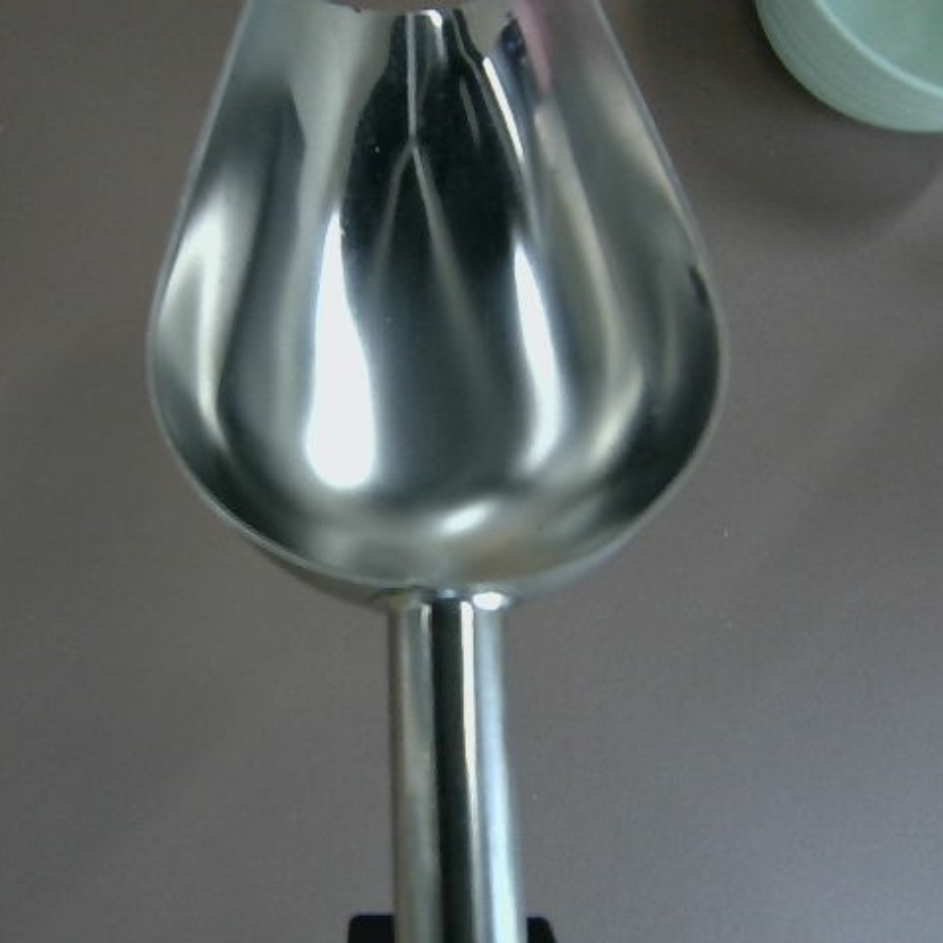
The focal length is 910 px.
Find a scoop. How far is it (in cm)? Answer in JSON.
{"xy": [436, 330], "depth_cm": 13.2}
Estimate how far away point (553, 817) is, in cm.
29.8
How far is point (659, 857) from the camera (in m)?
0.299
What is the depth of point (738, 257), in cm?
33.6
